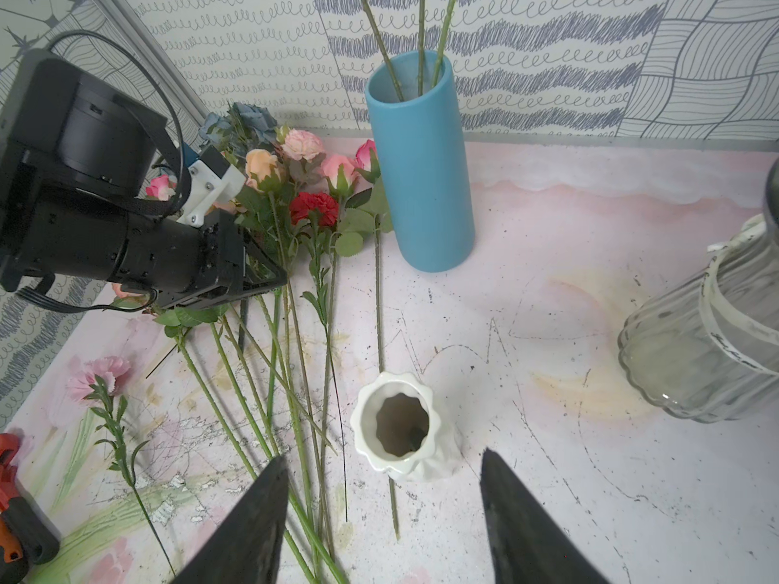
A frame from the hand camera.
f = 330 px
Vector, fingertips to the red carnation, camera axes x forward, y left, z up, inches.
(14.0, 3.9, 6.3)
